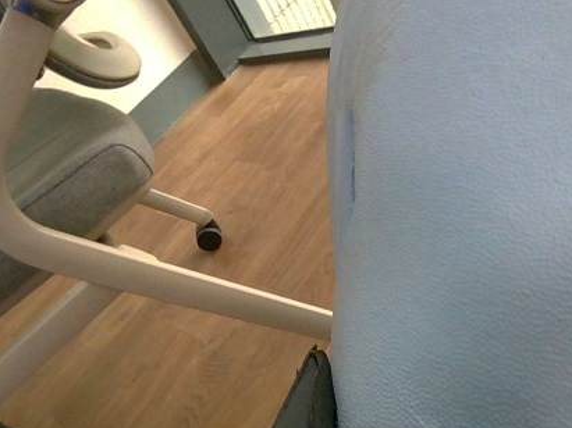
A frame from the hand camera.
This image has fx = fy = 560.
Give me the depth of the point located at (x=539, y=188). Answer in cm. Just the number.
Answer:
6.2
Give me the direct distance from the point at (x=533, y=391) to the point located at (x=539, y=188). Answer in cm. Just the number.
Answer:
2.3
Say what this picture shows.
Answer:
The picture shows a pale blue textured object close to the camera, with a grey and white wheeled chair on a wood-look floor behind it.
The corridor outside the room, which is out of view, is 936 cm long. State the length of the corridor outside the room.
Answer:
The corridor outside the room is 936 cm long.
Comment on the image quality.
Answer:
Indoor lighting, slightly soft and grainy.
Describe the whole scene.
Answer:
A large, pale blue object with a finely textured surface fills the right side of the view. On the left is part of a grey padded chair with a white frame and a black caster, standing on a wood-look floor. A pale wall with a grey baseboard and part of a window or glass door are in the background.
